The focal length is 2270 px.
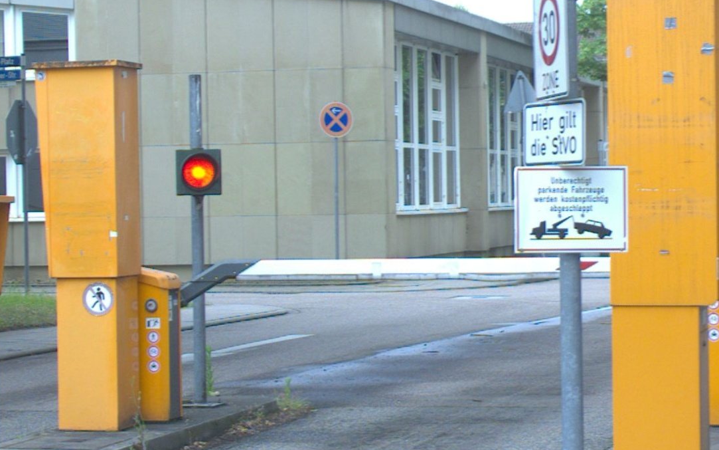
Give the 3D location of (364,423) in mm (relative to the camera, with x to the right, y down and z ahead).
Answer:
(31, 1232, 14245)

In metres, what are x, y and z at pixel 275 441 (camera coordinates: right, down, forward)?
(-0.49, 1.26, 13.40)

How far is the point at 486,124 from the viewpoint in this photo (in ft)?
152

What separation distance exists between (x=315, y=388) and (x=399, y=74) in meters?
22.5

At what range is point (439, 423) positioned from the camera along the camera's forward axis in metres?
14.2

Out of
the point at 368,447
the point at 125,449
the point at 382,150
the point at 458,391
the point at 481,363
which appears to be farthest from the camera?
the point at 382,150

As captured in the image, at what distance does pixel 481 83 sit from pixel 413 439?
1316 inches

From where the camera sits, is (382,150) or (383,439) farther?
(382,150)

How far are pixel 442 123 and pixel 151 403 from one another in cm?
3107

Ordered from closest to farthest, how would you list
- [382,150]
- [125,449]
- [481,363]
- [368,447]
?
1. [125,449]
2. [368,447]
3. [481,363]
4. [382,150]

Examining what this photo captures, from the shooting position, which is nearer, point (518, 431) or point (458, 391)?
point (518, 431)

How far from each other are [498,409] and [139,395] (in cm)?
299

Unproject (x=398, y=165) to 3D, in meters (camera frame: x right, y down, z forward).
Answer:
(0.65, -1.01, 38.93)

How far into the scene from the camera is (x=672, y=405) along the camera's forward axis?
908 cm

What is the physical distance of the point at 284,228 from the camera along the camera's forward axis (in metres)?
39.4

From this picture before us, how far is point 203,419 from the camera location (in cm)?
1379

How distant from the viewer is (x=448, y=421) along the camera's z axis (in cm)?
1430

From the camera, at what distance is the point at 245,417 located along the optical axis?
45.2 feet

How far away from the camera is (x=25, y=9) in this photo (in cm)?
4085

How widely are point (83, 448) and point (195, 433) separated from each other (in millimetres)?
892

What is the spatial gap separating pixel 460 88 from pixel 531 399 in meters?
29.9

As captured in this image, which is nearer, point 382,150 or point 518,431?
point 518,431

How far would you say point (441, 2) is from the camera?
4104cm
